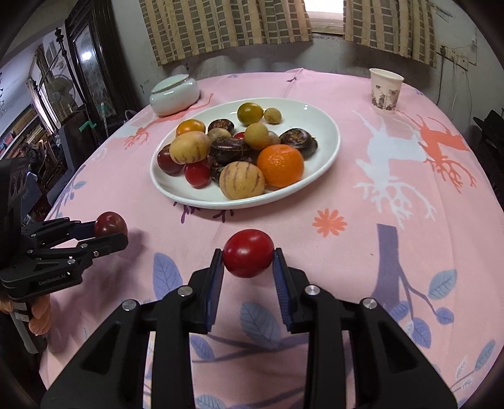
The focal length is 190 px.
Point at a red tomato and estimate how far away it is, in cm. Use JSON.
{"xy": [249, 252], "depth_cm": 10.8}
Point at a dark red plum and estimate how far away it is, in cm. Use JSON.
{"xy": [110, 224], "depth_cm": 15.4}
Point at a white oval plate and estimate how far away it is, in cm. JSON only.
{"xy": [328, 126], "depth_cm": 23.3}
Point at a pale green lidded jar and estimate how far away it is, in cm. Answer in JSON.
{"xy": [175, 94], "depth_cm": 39.0}
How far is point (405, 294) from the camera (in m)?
0.113
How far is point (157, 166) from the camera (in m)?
0.236
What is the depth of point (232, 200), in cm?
17.2
